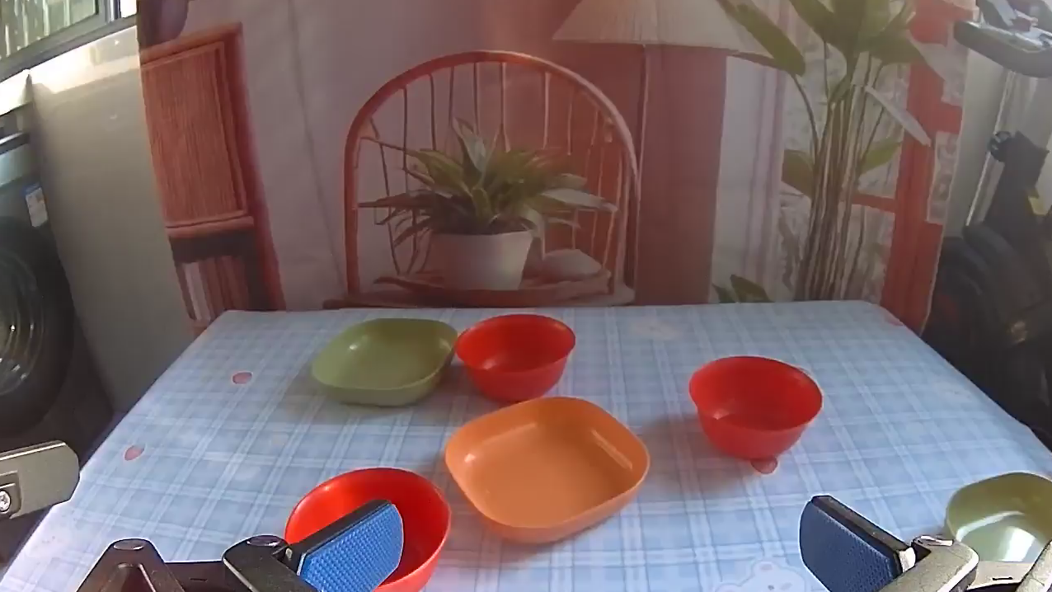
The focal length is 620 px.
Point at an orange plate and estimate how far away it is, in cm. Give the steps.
Pixel: (544, 467)
Opposite edges: (469, 501), (628, 429)
Apparent span = √((628 − 469)² + (501 − 429)²) = 175 px
Real span ≈ 14.2 cm
Distance from the camera = focal length × real span ÷ apparent span = 620 × 14.2 ÷ 175 = 50.3 cm
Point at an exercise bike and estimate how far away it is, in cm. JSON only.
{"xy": [1002, 321], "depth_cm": 84.4}
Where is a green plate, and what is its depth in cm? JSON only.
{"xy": [1011, 515], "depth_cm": 42.1}
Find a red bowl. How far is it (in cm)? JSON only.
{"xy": [425, 515], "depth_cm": 40.7}
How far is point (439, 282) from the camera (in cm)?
86.7
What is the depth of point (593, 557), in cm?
42.5
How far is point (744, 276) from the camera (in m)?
0.902
